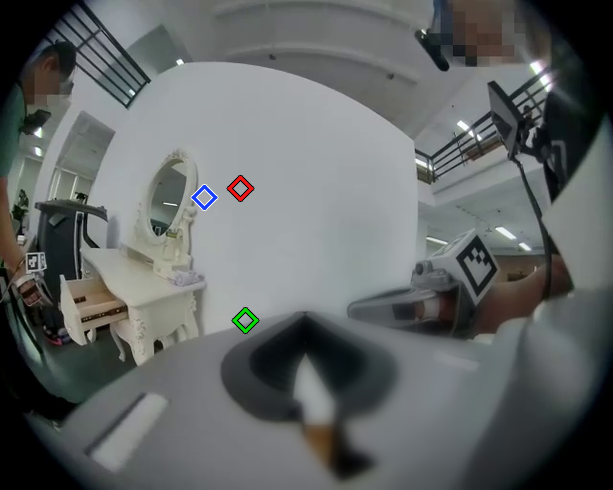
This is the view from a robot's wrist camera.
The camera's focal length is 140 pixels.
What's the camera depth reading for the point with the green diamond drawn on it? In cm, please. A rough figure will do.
75
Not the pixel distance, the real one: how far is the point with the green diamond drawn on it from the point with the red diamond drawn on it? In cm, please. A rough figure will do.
78
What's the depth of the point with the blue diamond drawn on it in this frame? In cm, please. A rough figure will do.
78
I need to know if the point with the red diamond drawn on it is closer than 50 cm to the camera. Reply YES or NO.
NO
